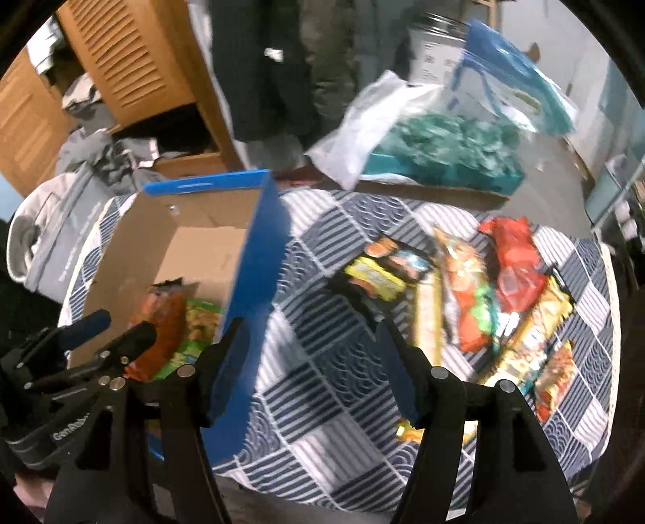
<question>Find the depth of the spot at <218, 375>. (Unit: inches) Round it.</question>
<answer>3 inches</answer>
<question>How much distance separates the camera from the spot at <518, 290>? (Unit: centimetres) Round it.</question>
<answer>21 centimetres</answer>
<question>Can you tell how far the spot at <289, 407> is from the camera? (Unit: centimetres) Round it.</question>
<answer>23 centimetres</answer>
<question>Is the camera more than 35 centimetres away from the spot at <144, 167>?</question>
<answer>Yes</answer>
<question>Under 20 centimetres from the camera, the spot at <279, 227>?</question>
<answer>No</answer>
